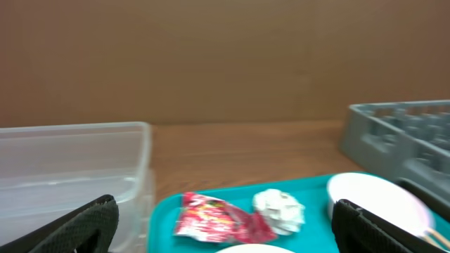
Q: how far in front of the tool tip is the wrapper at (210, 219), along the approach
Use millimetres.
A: 151 mm.
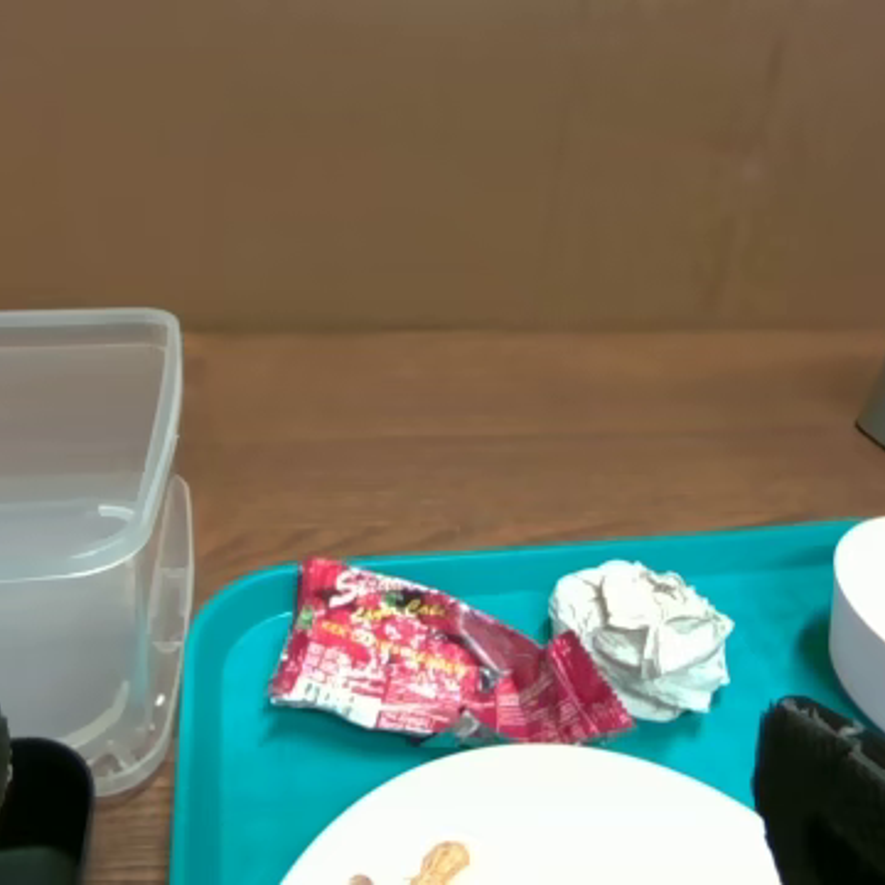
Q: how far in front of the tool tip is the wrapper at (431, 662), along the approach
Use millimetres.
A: 166 mm.
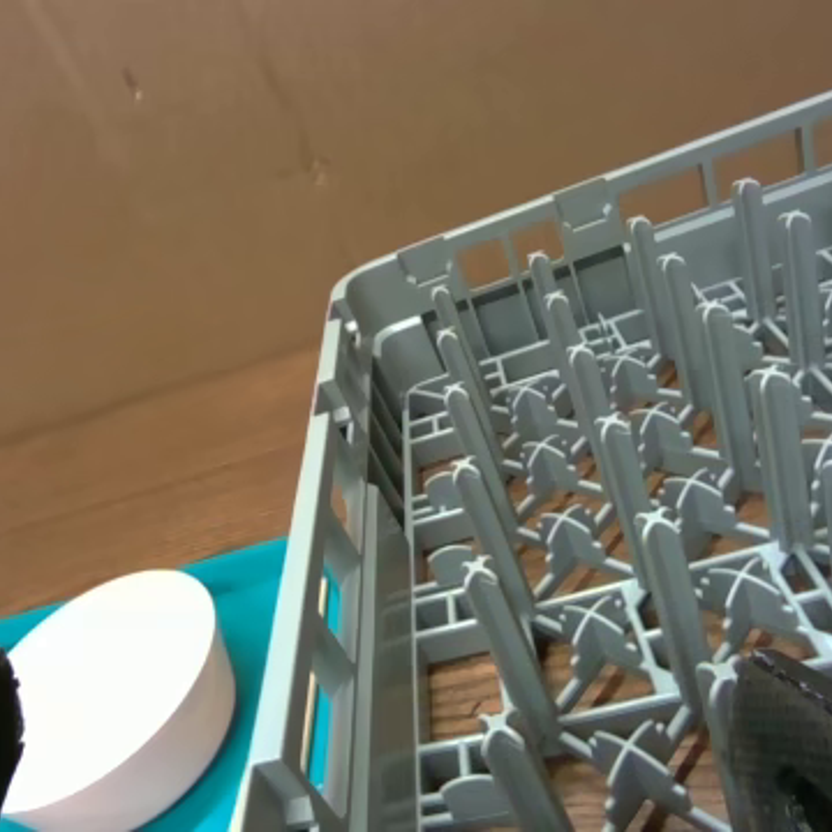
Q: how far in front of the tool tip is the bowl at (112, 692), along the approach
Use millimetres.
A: 157 mm.
